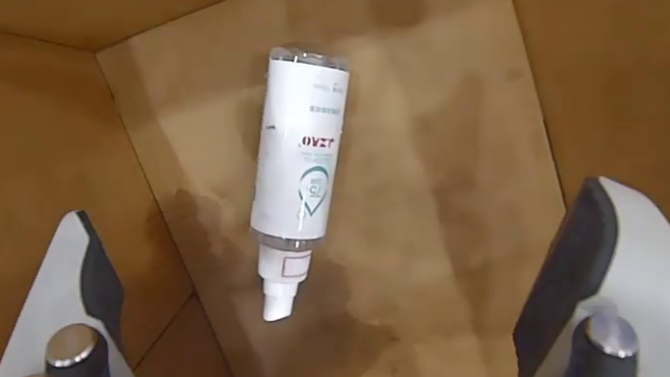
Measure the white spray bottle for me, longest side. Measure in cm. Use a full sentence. The physical length of the white spray bottle comes to roughly 13.7 cm.
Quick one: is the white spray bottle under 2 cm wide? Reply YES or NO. NO.
